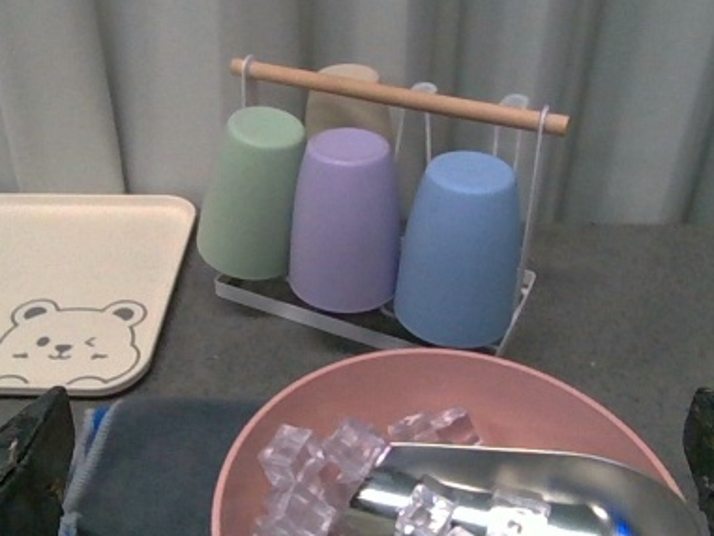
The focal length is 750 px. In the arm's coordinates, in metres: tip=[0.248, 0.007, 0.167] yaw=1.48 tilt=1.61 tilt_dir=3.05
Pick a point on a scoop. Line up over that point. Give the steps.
Scoop: at (604, 503)
Spot straight below the gripper: below the image
Offset right in the image: about 0.112 m
Offset up in the image: about 0.144 m
Image right, in the arm's axes = (cos(yaw), sin(yaw)) = (cos(1.48), sin(1.48)) = (0.091, 0.996)
Image up, in the arm's axes = (-sin(yaw), cos(yaw)) = (-0.996, 0.091)
Move = offset right * image right + offset up * image up = 0.112 * (0.091, 0.996) + 0.144 * (-0.996, 0.091) = (-0.133, 0.125) m
Goal = tip + move = (0.248, 0.007) + (-0.133, 0.125) = (0.115, 0.132) m
Distance to move = sqrt((-0.133)^2 + 0.125^2) = 0.183 m
Lined up already (within 0.02 m)? 0.183 >= 0.02, so no
